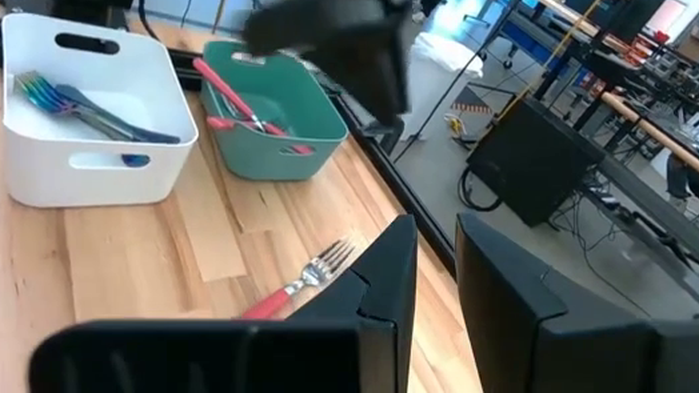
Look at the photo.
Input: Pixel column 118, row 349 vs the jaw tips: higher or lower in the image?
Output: In the image, pixel column 118, row 349 appears lower than the jaw tips.
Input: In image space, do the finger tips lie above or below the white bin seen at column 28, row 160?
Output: The finger tips appear below the white bin seen at column 28, row 160 in the picture.
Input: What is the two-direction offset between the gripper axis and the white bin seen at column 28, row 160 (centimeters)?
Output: It's 29.0cm left and 6.1cm down in the gripper's frame.
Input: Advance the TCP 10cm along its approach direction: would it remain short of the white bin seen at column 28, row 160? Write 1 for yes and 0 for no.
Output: 1
